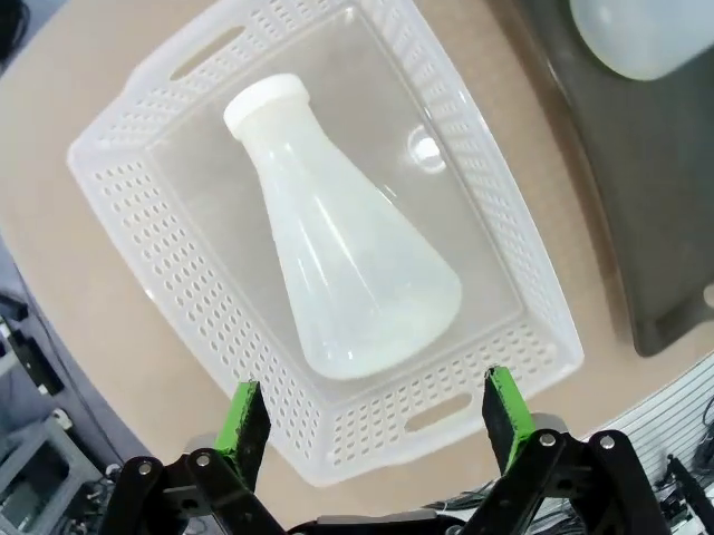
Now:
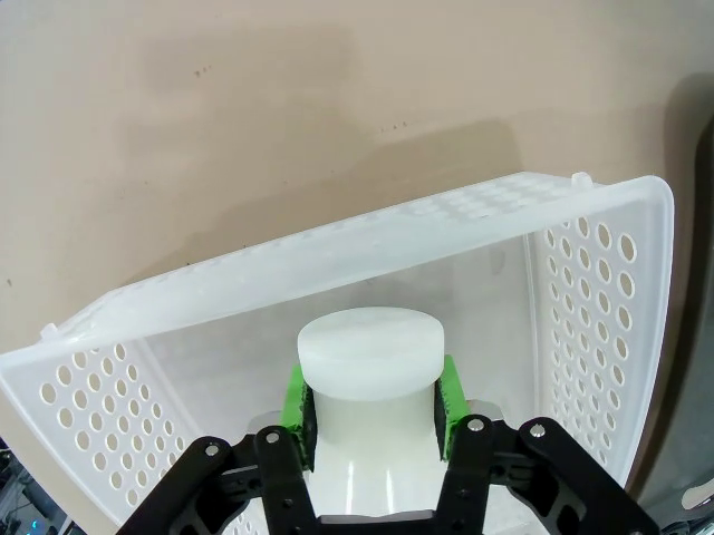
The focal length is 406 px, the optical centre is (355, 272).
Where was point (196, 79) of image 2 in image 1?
[171, 16]
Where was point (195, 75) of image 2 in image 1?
[170, 15]
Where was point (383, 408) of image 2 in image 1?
[280, 111]
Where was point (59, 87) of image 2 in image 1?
[99, 46]
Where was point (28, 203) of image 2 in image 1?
[86, 116]
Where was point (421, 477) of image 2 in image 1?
[320, 157]
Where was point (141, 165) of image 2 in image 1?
hidden
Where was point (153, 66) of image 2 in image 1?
[148, 18]
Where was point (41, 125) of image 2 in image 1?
[91, 69]
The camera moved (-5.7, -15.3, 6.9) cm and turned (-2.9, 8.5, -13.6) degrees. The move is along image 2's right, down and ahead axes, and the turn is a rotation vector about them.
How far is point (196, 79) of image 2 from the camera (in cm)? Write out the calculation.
In image 1: (171, 16)
Lens distortion: too large to triangulate
Depth ≈ 13.1 cm
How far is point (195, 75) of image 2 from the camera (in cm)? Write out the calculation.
In image 1: (170, 15)
Lens distortion: too large to triangulate
Depth ≈ 13.0 cm
